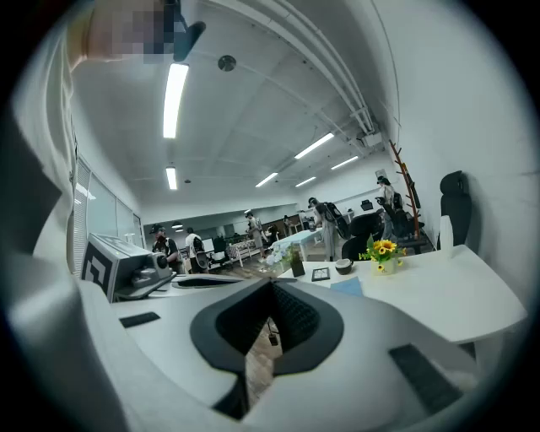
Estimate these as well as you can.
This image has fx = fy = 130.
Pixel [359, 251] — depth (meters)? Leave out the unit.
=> 0.76
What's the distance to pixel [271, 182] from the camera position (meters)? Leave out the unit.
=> 6.06
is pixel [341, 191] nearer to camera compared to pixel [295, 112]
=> no
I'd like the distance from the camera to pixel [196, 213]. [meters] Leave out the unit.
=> 4.29
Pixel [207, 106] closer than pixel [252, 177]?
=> yes
